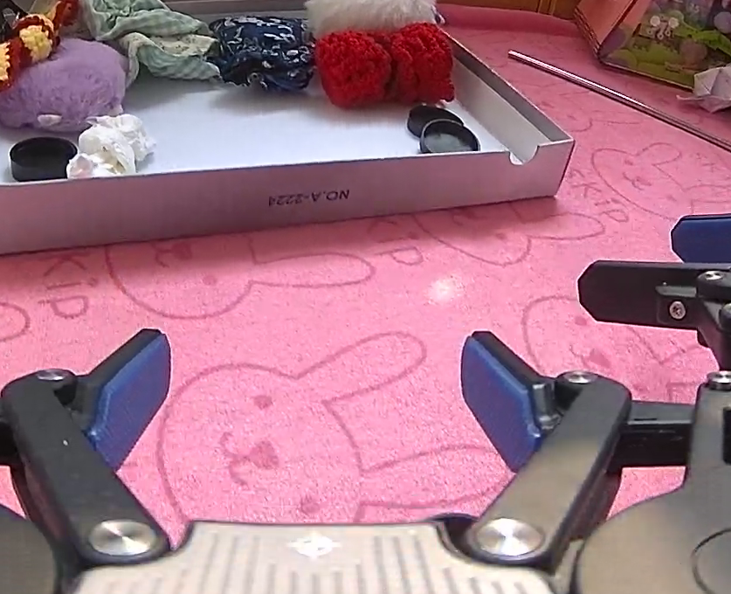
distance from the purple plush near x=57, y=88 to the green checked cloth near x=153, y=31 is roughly 9 centimeters
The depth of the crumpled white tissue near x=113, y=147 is 27 centimeters.
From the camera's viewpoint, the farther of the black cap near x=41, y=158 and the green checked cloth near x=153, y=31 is the green checked cloth.
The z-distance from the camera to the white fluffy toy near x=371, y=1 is 38 centimeters.
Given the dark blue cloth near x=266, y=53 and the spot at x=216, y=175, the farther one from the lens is the dark blue cloth near x=266, y=53.
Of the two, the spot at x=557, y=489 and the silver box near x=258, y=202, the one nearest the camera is the spot at x=557, y=489.
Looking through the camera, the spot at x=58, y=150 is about 29 centimeters away.
